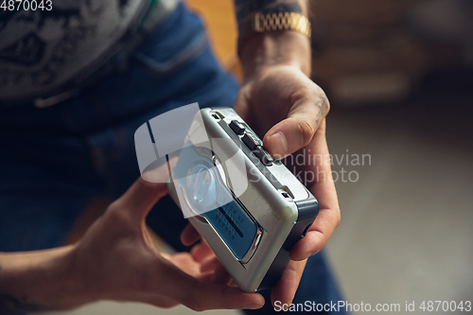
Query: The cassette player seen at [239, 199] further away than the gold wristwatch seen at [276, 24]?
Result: no
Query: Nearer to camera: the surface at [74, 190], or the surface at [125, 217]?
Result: the surface at [125, 217]
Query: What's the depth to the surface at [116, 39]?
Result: 0.462 meters
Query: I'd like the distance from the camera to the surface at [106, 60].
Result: 0.469 meters
